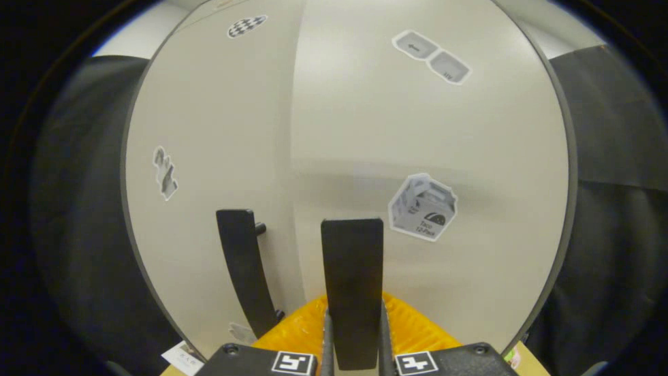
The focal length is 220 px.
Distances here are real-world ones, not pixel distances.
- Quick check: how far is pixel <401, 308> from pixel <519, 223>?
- 119 millimeters.
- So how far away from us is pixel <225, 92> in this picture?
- 153 millimeters.
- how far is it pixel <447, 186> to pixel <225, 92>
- 192 millimeters.
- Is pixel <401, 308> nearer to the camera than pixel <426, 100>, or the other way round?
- Pixel <401, 308>.
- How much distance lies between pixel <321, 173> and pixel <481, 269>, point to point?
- 146 millimeters.
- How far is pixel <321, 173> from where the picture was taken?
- 141 millimeters.
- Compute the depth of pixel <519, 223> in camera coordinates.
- 122 millimeters.
